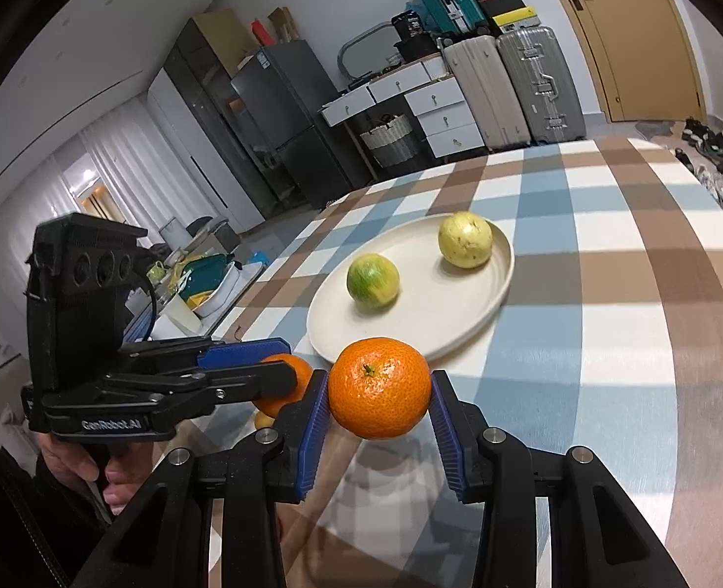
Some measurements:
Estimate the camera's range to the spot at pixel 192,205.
319.0 cm
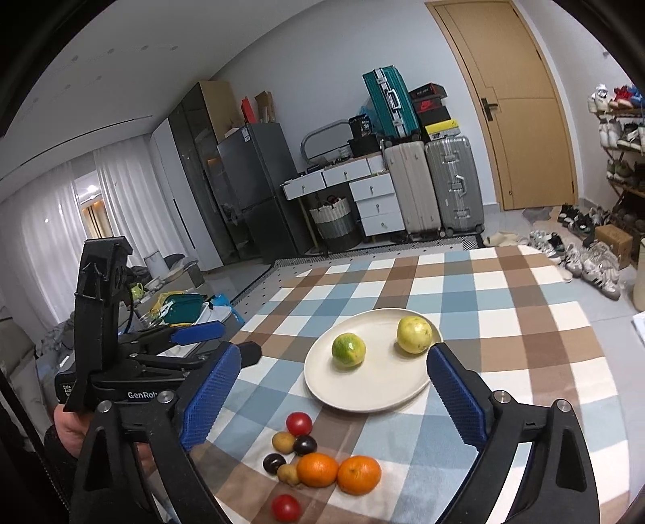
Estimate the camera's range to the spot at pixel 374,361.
34.0 cm
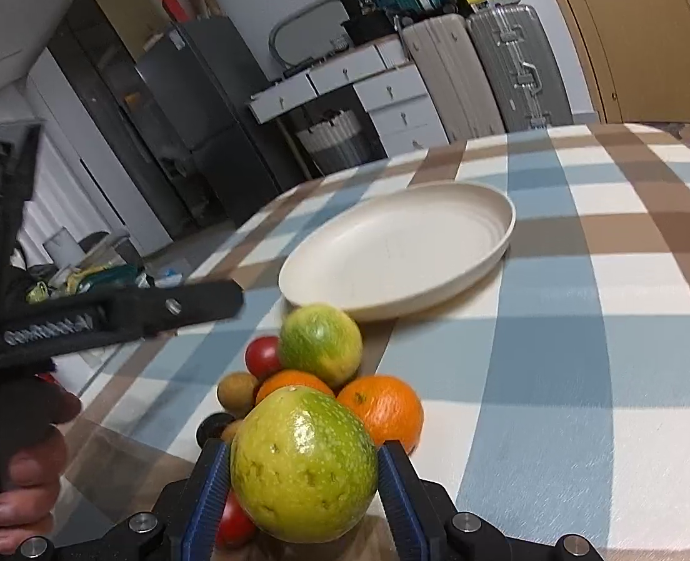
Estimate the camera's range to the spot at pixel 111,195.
300.7 cm
